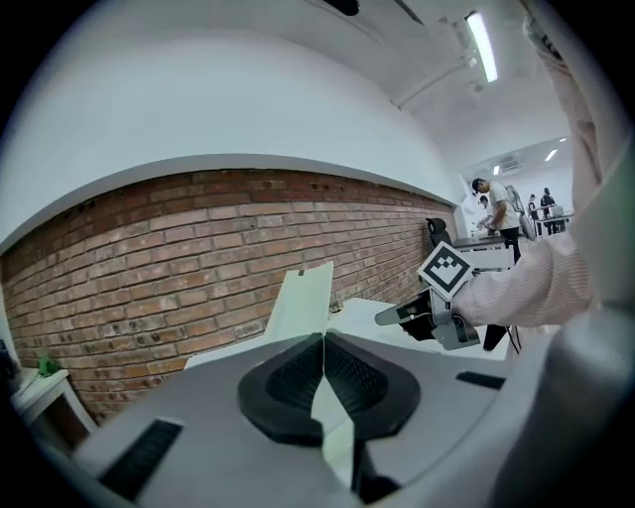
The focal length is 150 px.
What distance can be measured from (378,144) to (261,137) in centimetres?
85.4

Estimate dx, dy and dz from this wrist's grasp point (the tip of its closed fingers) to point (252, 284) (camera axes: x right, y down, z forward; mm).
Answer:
(-271, 60, 441)

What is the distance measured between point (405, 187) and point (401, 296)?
0.90 m

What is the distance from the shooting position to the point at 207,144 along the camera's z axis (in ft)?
1.23

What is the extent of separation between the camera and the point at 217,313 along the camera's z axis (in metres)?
0.47

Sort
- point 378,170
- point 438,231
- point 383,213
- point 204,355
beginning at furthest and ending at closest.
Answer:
1. point 438,231
2. point 383,213
3. point 378,170
4. point 204,355

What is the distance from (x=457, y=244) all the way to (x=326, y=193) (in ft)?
7.29

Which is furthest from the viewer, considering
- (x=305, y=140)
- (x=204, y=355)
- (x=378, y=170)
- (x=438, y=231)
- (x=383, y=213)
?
(x=438, y=231)

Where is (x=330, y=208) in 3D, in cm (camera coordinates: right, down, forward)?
(6.0, -25.2, 78.7)

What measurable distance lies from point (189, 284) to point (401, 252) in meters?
1.29

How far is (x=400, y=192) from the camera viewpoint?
1.21 m

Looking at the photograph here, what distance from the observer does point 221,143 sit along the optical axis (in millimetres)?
401

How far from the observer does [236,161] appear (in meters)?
0.47

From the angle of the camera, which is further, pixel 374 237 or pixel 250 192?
pixel 374 237

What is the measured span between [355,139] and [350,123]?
0.14m

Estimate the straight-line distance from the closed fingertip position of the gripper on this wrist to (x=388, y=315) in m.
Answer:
0.19

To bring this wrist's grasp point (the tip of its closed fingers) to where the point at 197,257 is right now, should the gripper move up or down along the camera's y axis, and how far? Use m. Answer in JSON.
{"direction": "up", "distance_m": 0.045}

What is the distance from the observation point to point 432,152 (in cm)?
177.2

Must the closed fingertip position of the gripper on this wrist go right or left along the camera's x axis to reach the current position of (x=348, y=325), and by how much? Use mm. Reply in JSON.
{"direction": "right", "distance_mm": 94}

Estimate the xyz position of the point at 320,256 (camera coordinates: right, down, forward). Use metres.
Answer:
(0.006, 0.006, 0.721)

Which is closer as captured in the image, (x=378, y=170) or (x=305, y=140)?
(x=305, y=140)

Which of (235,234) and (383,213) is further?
(383,213)

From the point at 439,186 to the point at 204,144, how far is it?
236.8cm

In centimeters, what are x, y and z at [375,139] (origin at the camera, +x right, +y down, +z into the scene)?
(40.7, -84.7, 89.4)

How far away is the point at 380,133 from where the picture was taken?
956 mm

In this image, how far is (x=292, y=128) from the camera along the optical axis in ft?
1.82

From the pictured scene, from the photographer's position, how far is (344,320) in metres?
0.53
